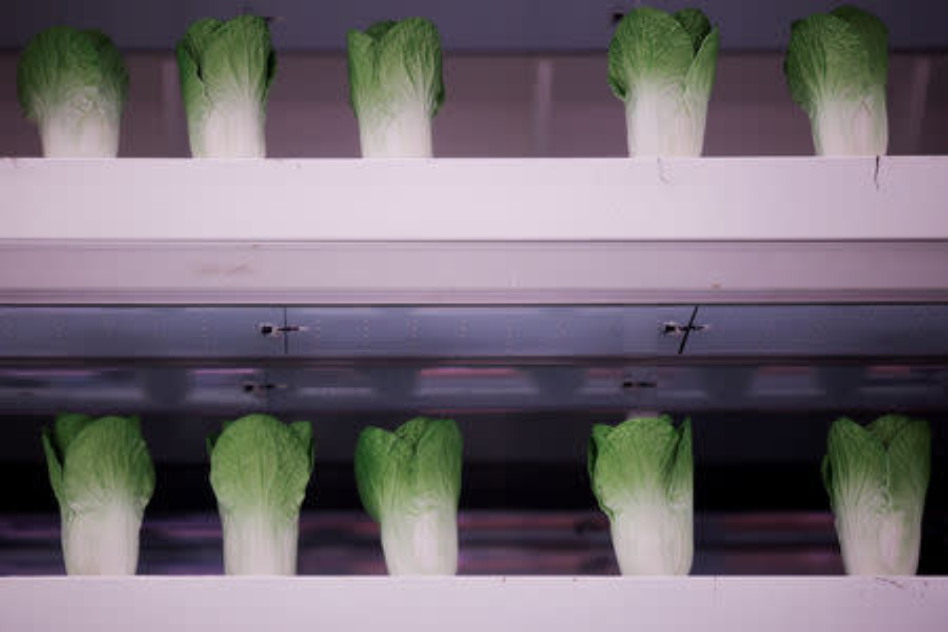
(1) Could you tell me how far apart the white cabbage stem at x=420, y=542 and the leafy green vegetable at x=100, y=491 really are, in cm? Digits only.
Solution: 56
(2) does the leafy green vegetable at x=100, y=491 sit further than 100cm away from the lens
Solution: yes
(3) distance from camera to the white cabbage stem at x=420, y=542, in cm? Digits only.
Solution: 258
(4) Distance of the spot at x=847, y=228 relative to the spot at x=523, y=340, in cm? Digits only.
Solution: 116
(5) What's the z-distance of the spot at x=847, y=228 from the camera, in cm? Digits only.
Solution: 237
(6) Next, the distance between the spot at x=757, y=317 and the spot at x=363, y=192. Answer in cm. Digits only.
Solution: 118
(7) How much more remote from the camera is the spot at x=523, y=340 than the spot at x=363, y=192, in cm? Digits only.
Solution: 101
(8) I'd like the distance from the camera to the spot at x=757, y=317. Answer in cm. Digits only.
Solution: 325
